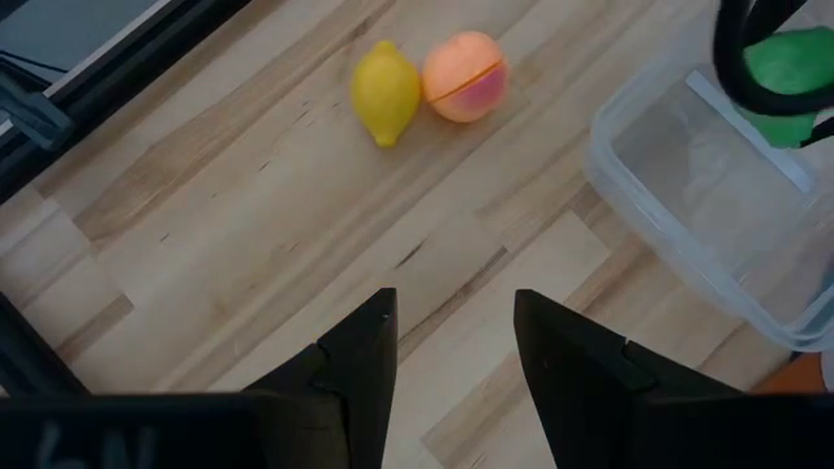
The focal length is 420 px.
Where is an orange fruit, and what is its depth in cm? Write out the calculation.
Pixel: (467, 74)
Endpoints: (428, 101), (502, 54)
Span in pixels = √((502 - 428)² + (101 - 54)²) = 88 px
True span ≈ 5.0 cm
Distance = focal length · true span / span in pixels = 420 · 5.0 / 88 = 23.9 cm
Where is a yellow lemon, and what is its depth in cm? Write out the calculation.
Pixel: (385, 91)
Endpoints: (358, 63), (409, 122)
Span in pixels = √((409 - 358)² + (122 - 63)²) = 78 px
True span ≈ 4.6 cm
Distance = focal length · true span / span in pixels = 420 · 4.6 / 78 = 24.8 cm
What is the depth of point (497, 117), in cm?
28.6
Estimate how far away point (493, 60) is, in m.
0.24
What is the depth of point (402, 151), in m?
0.28
